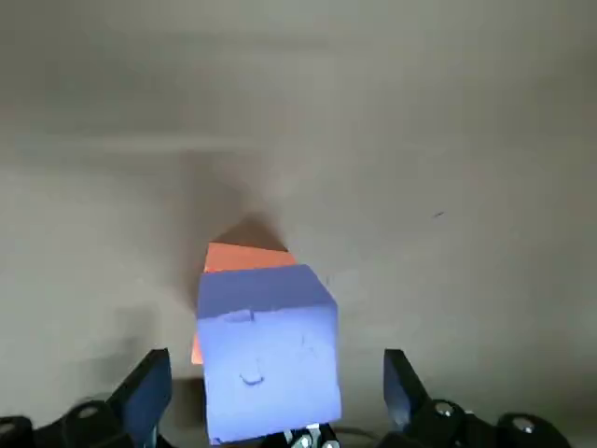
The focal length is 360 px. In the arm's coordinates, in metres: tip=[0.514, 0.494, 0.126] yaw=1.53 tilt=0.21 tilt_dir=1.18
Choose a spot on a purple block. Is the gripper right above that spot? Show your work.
Purple block: pixel (268, 321)
Where the gripper would land: (279, 352)
Gap right in the image: about -0.005 m
Gap up in the image: about 0.019 m
Image right, in the arm's axes = (cos(yaw), sin(yaw)) = (cos(1.53), sin(1.53)) = (0.041, 0.999)
Image up, in the arm's axes = (-sin(yaw), cos(yaw)) = (-0.999, 0.041)
Move = gap right * image right + gap up * image up = -0.005 * (0.041, 0.999) + 0.019 * (-0.999, 0.041) = (-0.019, -0.004) m
Target = tip + move = (0.514, 0.494) + (-0.019, -0.004) = (0.495, 0.490) m
Distance to move = sqrt((-0.019)^2 + (-0.004)^2) = 0.019 m
Lined up (within 0.02 m)? 0.019 < 0.02, so yes
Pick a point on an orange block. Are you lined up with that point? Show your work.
Orange block: pixel (225, 257)
Where the gripper would land: (279, 352)
Gap right in the image: about -0.023 m
Gap up in the image: about 0.016 m
Image right, in the arm's axes = (cos(yaw), sin(yaw)) = (cos(1.53), sin(1.53)) = (0.041, 0.999)
Image up, in the arm's axes = (-sin(yaw), cos(yaw)) = (-0.999, 0.041)
Move = gap right * image right + gap up * image up = -0.023 * (0.041, 0.999) + 0.016 * (-0.999, 0.041) = (-0.017, -0.022) m
Target = tip + move = (0.514, 0.494) + (-0.017, -0.022) = (0.497, 0.472) m
Distance to move = sqrt((-0.017)^2 + (-0.022)^2) = 0.028 m
Lined up (within 0.02 m)? 0.028 >= 0.02, so no
